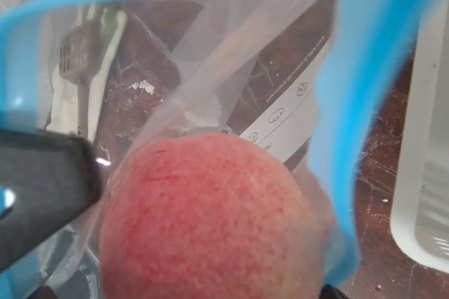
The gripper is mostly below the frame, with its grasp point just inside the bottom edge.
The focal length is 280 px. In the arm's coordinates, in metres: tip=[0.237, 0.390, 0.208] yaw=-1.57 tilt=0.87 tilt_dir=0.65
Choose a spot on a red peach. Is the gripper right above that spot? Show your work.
Red peach: pixel (209, 258)
Going straight down, the gripper lands at: (186, 298)
Offset right in the picture: about 0.016 m
Offset up in the picture: about 0.016 m
Picture right, in the arm's axes = (cos(yaw), sin(yaw)) = (cos(-1.57), sin(-1.57)) = (0.001, -1.000)
Picture up, in the arm's axes = (-sin(yaw), cos(yaw)) = (1.000, 0.001)
Move = offset right * picture right + offset up * picture up = 0.016 * (0.001, -1.000) + 0.016 * (1.000, 0.001) = (0.016, -0.016) m
New position = tip + move = (0.237, 0.390) + (0.016, -0.016) = (0.253, 0.374) m
Distance to move = sqrt(0.016^2 + (-0.016)^2) = 0.023 m
Lined up (within 0.02 m)? 0.023 >= 0.02, so no
